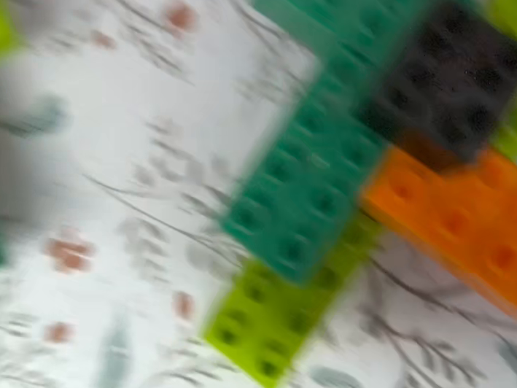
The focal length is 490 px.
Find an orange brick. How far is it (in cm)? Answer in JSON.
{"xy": [484, 219], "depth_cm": 14.0}
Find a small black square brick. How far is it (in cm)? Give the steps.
Pixel: (460, 70)
Endpoints: (398, 55), (499, 120)
Apparent size = sqrt((499 - 398)**2 + (120 - 55)**2) = 120 px
Physical size ~ 2.9 cm
Distance from the camera = focal length * physical size / apparent size = 490 * 2.9 / 120 = 11.8 cm
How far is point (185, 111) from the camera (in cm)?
18.9
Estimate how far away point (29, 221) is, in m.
0.192
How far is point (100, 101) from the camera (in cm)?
19.1
